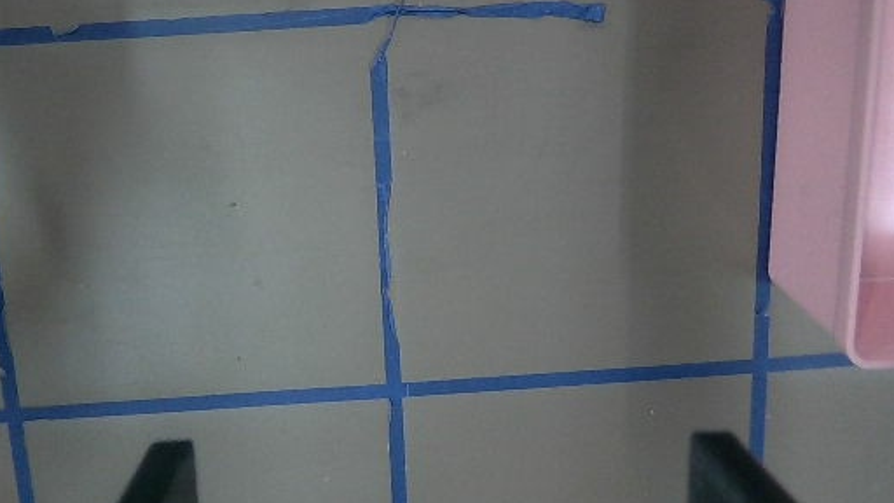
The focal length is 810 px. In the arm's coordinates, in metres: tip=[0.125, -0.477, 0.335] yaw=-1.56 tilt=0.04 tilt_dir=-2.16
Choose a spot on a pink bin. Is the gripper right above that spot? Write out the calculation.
Pink bin: at (852, 191)
Where the gripper would land: (385, 190)
Gap right in the image ≈ 0.229 m
Gap up in the image ≈ 0.009 m
Image right, in the arm's axes = (cos(yaw), sin(yaw)) = (cos(-1.56), sin(-1.56)) = (0.011, -1.000)
Image up, in the arm's axes = (-sin(yaw), cos(yaw)) = (1.000, 0.011)
Move = gap right × image right + gap up × image up = 0.229 × (0.011, -1.000) + 0.009 × (1.000, 0.011) = (0.012, -0.229) m
Target = tip + move = (0.125, -0.477) + (0.012, -0.229) = (0.137, -0.706) m
Length of the move = √(0.012² + (-0.229)²) = 0.229 m
Lined up (within 0.02 m)? 0.229 ≥ 0.02, so no
